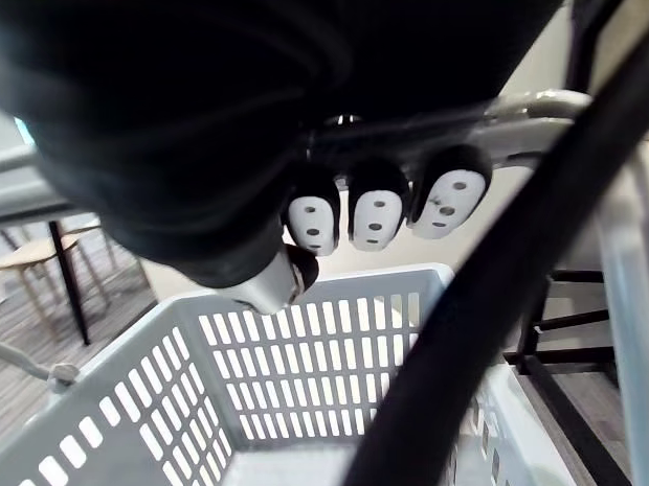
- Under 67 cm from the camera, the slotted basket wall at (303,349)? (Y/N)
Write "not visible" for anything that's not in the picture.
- Y
